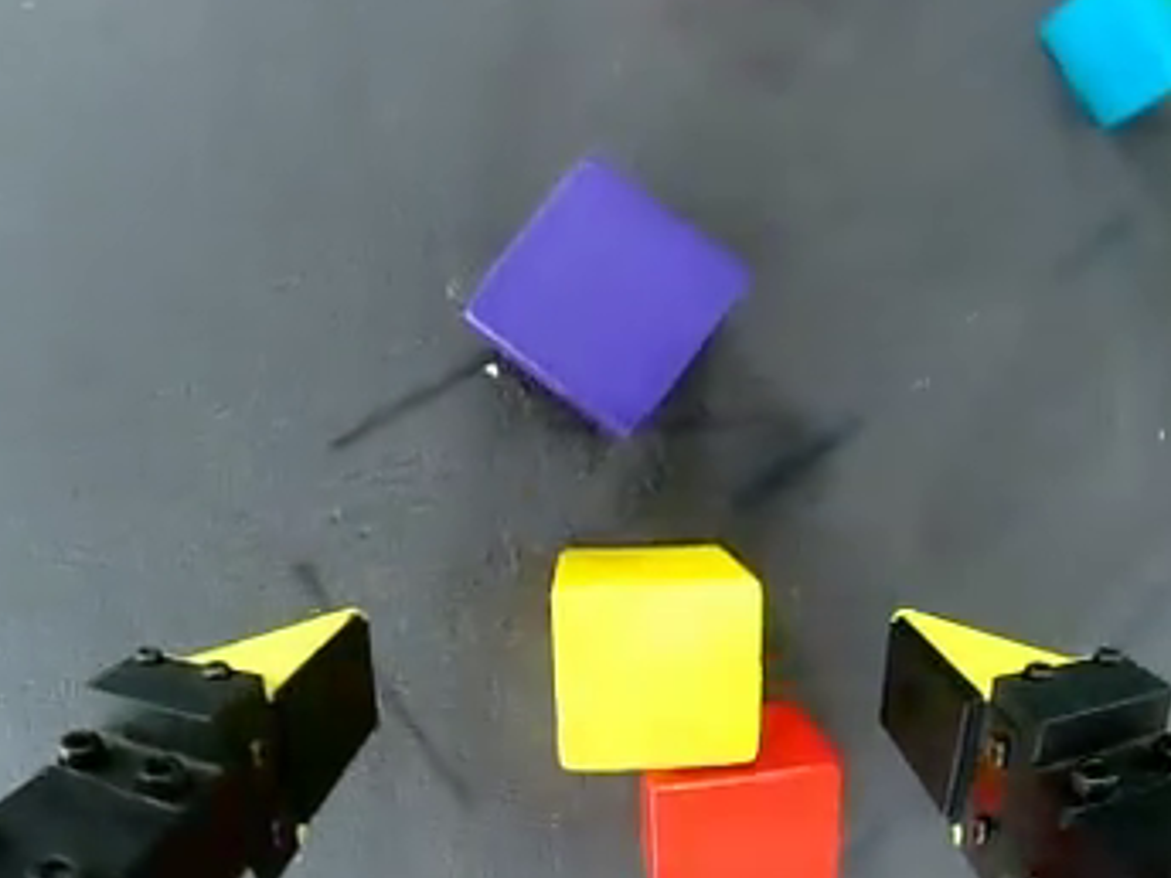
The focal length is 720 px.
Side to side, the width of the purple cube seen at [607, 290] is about 3 cm.
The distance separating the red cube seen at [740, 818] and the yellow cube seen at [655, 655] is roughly 3 cm.
